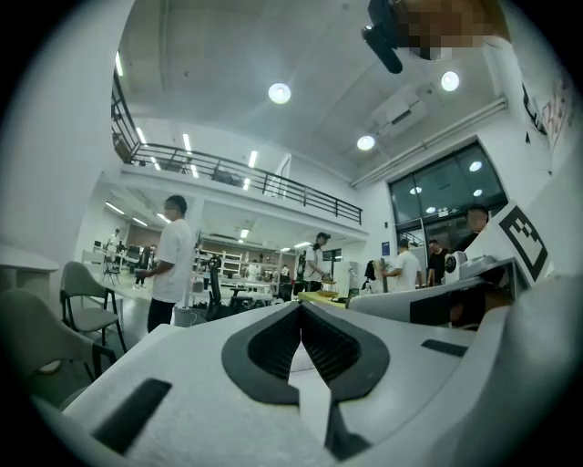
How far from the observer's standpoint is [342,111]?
3.356 metres

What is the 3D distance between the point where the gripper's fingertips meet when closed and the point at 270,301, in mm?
3194

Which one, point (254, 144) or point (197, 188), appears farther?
point (254, 144)

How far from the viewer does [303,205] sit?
4.081 meters

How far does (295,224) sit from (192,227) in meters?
2.553

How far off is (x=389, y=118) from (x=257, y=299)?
5530mm

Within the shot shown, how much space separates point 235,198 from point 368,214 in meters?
4.695

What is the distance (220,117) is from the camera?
314.4 cm

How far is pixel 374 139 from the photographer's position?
3727mm

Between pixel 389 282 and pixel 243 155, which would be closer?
pixel 389 282

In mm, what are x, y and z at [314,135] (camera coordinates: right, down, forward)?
(696, -3548, 4334)

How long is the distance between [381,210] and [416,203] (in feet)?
4.174

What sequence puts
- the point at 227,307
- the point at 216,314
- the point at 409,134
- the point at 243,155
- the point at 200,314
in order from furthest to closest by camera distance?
the point at 243,155 > the point at 409,134 > the point at 200,314 > the point at 227,307 > the point at 216,314

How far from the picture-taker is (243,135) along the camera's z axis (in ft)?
11.771

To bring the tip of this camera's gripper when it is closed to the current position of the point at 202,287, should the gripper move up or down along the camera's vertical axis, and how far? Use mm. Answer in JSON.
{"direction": "down", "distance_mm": 1098}

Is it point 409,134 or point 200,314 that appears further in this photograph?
point 409,134

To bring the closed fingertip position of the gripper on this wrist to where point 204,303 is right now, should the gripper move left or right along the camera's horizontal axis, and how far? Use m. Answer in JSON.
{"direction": "left", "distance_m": 2.032}

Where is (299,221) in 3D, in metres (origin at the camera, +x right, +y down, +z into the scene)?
(0.104, -0.339, 3.675)

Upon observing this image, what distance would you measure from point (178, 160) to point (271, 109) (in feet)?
10.089

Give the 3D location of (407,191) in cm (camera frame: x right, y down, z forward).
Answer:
(403.3, -153.8, 404.2)

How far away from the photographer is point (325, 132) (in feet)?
13.731

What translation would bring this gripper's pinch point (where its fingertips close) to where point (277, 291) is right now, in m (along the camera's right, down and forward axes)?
(-0.422, 1.277, 2.919)

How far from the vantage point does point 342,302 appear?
1443mm

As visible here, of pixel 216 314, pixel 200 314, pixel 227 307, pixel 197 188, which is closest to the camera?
pixel 216 314

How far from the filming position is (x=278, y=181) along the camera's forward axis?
402.4 cm

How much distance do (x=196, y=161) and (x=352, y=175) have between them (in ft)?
18.487

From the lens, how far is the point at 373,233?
184.27 inches
